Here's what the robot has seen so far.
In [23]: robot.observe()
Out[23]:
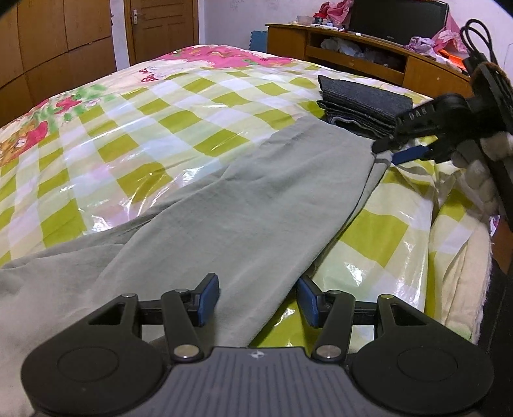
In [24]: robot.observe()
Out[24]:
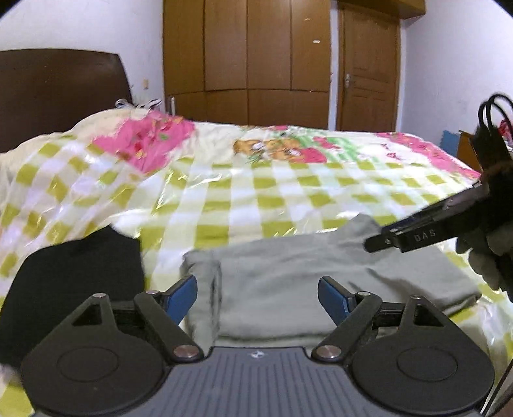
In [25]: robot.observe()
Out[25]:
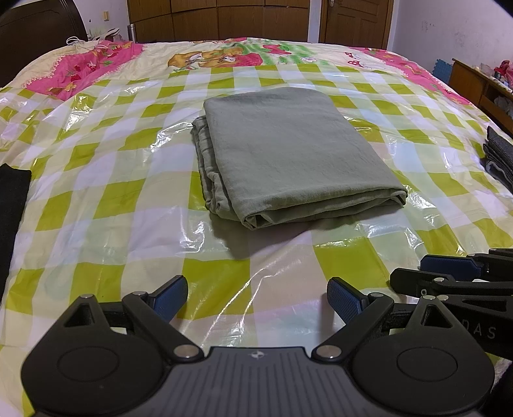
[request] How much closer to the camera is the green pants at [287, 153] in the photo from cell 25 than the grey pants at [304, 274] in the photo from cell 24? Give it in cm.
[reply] 5.3
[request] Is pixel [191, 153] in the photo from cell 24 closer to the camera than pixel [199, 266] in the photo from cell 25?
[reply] no
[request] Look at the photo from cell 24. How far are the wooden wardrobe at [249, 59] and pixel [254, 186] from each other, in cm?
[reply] 206.0
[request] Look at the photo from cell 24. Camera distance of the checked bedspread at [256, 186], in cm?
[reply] 58.7
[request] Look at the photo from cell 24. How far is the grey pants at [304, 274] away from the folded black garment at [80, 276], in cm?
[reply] 30.4
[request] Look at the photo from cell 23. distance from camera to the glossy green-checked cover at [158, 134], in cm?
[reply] 34.5
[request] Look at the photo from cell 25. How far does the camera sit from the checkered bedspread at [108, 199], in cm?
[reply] 24.2
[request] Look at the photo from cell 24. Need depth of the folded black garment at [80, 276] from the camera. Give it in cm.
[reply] 25.6
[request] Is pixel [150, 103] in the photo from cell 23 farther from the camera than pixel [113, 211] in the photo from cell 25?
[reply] yes
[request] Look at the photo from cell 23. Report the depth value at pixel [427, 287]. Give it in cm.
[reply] 15.8
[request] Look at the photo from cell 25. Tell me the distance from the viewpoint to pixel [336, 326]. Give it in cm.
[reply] 15.0
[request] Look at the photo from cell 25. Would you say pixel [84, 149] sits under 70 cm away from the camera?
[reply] yes
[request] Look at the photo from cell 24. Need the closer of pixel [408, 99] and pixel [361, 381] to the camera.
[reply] pixel [361, 381]
